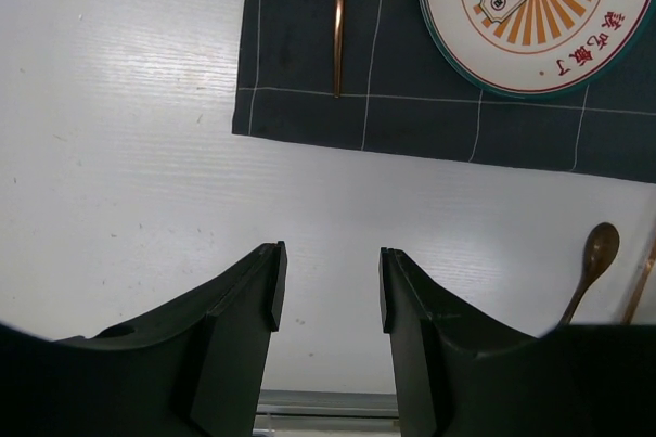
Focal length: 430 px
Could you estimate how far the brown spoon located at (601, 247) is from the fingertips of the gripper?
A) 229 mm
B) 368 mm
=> B
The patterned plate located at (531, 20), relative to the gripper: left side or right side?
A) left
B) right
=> B
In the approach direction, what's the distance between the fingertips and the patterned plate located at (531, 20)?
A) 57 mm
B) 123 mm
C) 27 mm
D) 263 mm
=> D
